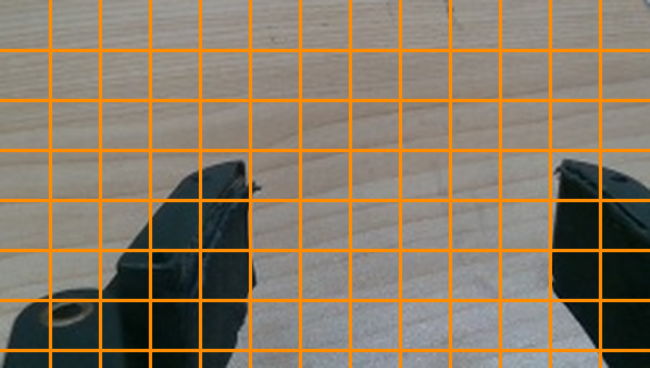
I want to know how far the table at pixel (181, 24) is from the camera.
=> That's 20 cm.
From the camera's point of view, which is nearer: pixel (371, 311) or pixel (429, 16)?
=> The closer one is pixel (371, 311).
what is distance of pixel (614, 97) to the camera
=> The depth is 18 cm.
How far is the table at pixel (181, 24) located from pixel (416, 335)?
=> Around 13 cm, point to point.
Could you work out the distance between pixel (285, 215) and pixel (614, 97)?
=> Roughly 11 cm in a straight line.
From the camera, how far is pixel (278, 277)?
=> 15 cm or so.
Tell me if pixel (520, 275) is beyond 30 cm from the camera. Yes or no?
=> No.
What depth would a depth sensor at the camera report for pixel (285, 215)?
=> Looks like 16 cm.
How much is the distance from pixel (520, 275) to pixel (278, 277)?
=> Close to 6 cm.
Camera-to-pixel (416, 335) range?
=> 14 cm.
